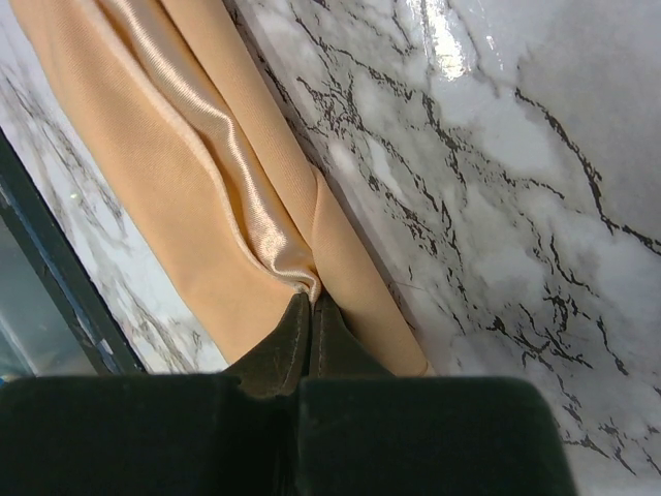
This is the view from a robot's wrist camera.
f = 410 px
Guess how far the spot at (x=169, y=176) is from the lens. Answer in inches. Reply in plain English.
About 6.0 in from the camera.
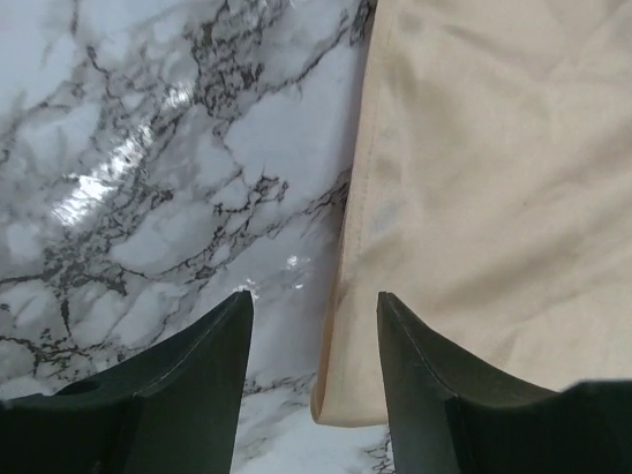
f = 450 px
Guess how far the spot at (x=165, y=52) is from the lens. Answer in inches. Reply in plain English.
About 5.9 in from the camera.
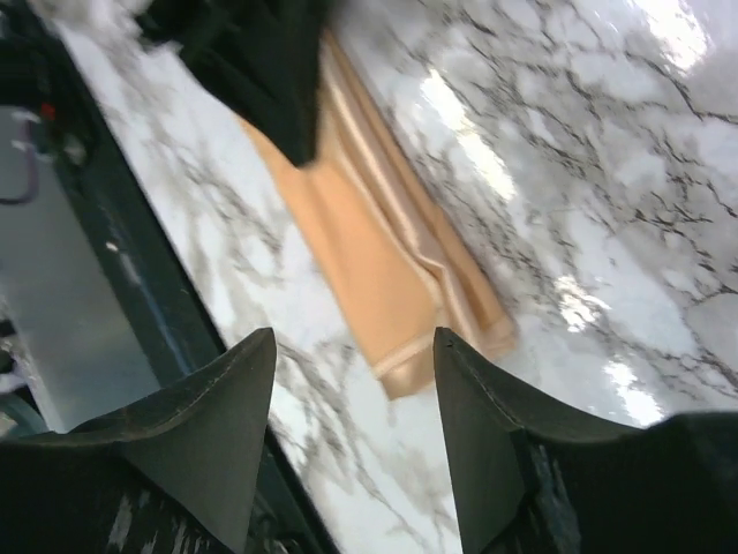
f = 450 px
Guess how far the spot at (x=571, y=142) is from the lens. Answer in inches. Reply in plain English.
About 7.5 in from the camera.
